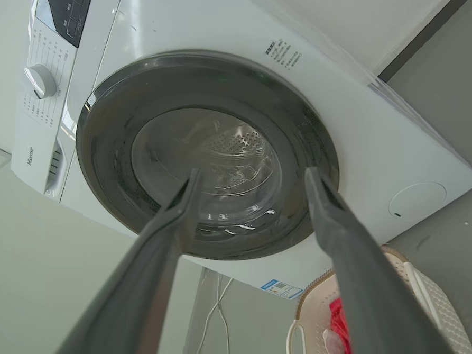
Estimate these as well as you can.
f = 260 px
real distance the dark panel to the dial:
14 cm
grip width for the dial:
5 cm
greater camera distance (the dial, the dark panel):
the dial
